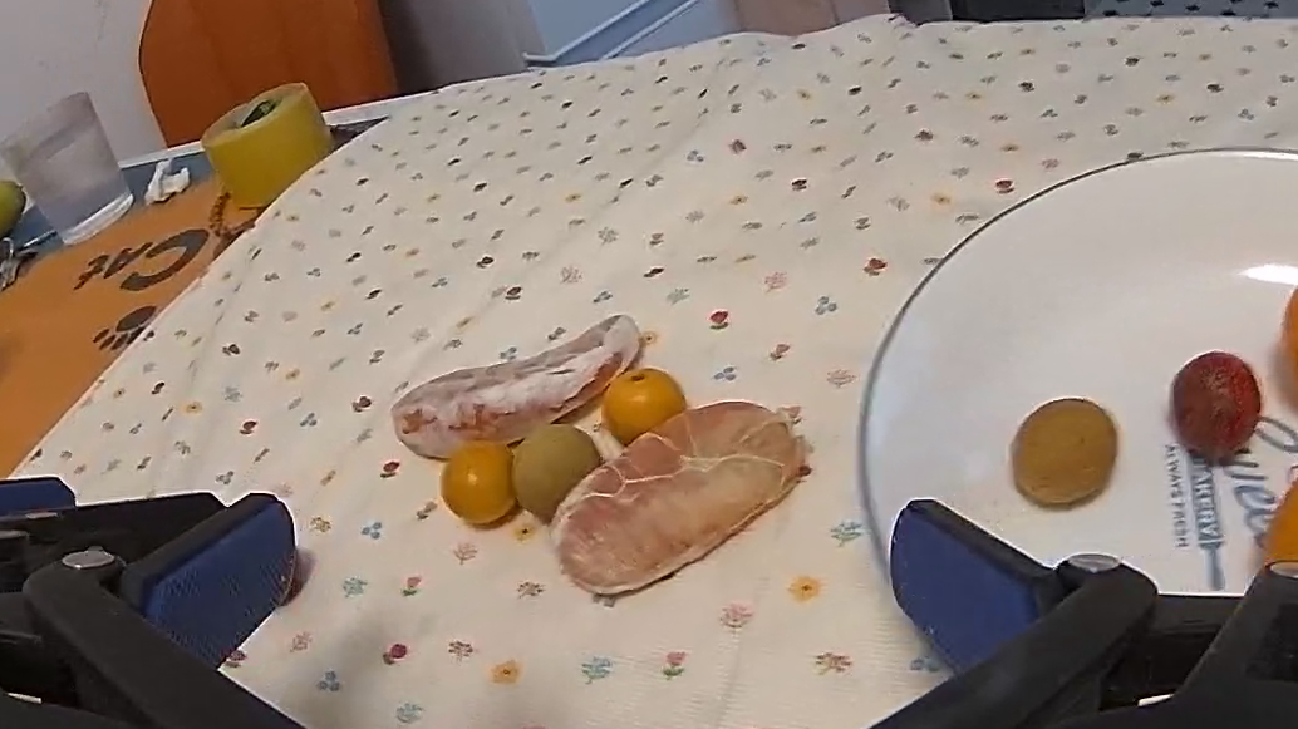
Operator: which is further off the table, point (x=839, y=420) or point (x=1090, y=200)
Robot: Point (x=1090, y=200).
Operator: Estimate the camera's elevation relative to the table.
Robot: Approx. 19.5 cm.
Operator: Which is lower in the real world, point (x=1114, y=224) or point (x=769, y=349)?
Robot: Point (x=769, y=349).
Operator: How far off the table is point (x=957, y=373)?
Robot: Approx. 2.5 cm.
